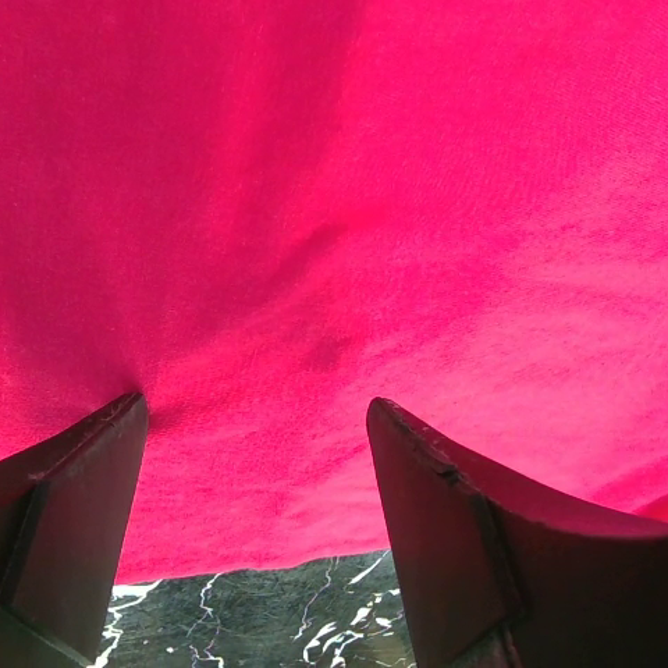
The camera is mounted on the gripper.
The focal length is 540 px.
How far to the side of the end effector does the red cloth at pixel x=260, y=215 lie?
right 0.2 centimetres
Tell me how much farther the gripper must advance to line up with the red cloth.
2.1 centimetres
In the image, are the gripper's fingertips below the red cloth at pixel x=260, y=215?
yes
